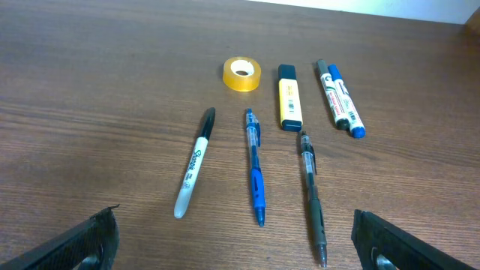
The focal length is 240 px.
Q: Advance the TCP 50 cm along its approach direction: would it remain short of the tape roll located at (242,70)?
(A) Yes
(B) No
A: B
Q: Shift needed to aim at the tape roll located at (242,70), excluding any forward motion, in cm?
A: Right by 0.5 cm, then up by 0.9 cm
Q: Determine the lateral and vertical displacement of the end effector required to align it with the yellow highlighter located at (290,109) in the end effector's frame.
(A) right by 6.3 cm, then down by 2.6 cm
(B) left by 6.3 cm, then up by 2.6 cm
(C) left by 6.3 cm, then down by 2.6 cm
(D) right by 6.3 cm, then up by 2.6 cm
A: A
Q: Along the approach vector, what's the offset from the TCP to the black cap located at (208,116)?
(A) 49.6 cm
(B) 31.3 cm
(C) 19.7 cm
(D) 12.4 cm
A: C
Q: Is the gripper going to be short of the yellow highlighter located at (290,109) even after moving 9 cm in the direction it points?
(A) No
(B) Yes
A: B
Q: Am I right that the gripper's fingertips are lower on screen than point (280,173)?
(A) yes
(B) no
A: A
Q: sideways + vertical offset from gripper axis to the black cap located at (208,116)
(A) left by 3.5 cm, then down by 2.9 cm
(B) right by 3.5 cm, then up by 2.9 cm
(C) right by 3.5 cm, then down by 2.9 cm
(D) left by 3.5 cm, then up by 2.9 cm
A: A
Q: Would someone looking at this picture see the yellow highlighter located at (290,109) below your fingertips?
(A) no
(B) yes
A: A
